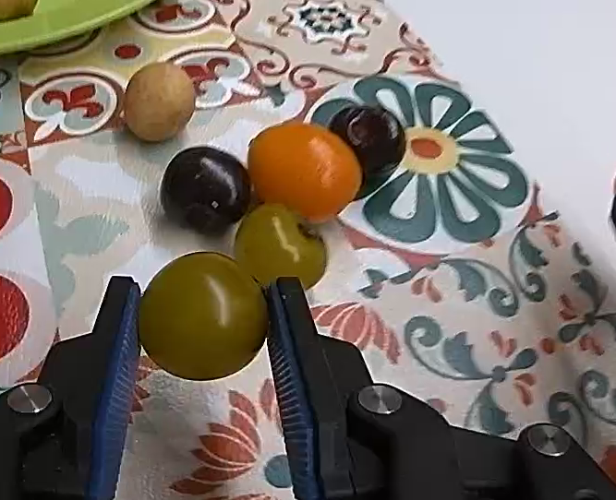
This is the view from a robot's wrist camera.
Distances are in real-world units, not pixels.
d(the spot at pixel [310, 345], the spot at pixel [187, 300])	1 in
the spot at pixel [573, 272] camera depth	8 in
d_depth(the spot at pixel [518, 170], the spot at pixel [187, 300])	5 in
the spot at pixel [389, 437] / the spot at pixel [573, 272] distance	6 in
